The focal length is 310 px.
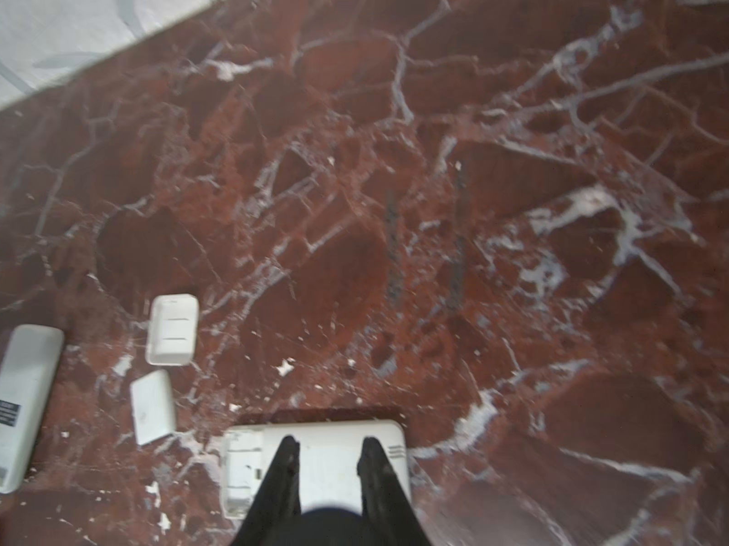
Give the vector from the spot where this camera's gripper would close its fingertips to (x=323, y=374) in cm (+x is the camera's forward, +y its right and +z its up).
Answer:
(13.1, -1.8, -1.9)

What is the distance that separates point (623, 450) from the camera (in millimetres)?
191

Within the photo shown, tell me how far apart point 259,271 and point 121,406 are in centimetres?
16.5

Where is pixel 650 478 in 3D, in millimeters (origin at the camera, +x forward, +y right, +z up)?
(187, 153, -104)

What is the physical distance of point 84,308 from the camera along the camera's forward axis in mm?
273

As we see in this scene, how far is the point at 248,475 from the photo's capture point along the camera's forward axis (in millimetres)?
207

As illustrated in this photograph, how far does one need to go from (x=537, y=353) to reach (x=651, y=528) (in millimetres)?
93

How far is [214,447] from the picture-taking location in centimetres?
22.3

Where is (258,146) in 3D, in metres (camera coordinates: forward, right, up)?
(0.283, -0.102, 0.112)

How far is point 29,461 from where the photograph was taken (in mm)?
243

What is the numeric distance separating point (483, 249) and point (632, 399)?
113 millimetres

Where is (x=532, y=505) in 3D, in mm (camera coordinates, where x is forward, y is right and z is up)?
(190, 95, -126)

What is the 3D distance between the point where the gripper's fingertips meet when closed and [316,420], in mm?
135

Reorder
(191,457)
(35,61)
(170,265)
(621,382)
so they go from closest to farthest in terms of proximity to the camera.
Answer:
(621,382) < (191,457) < (170,265) < (35,61)

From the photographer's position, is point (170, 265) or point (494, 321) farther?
point (170, 265)

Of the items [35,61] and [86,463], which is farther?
[35,61]

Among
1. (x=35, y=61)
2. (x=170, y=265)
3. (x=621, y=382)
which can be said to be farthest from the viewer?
(x=35, y=61)

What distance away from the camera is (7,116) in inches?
14.50

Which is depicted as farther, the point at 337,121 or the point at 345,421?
the point at 337,121

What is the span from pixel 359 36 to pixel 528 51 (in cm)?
14.4

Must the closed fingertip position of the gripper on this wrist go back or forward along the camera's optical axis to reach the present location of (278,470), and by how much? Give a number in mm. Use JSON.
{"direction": "back", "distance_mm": 18}

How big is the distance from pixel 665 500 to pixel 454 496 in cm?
10.6

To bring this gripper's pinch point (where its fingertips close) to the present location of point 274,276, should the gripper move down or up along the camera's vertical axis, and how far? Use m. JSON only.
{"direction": "up", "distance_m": 0.048}

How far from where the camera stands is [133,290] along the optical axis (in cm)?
26.8

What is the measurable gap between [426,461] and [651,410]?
0.419 ft

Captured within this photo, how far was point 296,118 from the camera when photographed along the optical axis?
0.283 m

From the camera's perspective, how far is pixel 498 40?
268 mm
